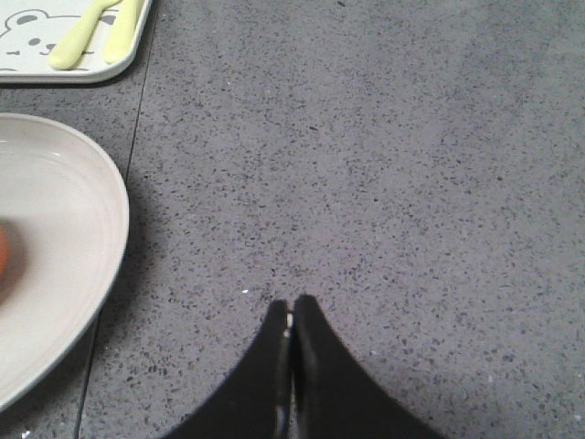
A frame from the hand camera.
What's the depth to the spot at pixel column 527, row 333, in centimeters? About 22.8 cm from the camera.
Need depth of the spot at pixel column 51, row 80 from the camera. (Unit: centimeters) Maybe 33.4 cm.
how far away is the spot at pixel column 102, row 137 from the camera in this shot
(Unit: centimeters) Maybe 30.9 cm.
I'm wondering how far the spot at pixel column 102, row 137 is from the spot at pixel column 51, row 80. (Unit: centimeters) 7.1 cm
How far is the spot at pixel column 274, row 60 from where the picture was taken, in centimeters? It's 36.8 cm away.
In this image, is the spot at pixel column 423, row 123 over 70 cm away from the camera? no
